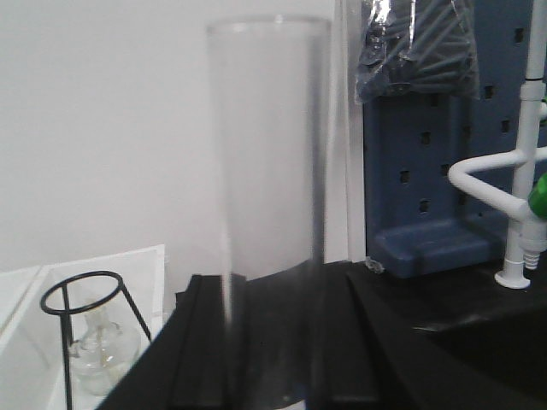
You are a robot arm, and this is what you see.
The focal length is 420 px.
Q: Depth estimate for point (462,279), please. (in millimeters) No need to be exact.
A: 627
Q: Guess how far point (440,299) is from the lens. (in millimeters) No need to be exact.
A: 589
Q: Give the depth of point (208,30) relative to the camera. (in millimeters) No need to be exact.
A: 555
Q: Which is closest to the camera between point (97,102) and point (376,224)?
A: point (97,102)
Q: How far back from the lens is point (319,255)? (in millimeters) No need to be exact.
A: 100
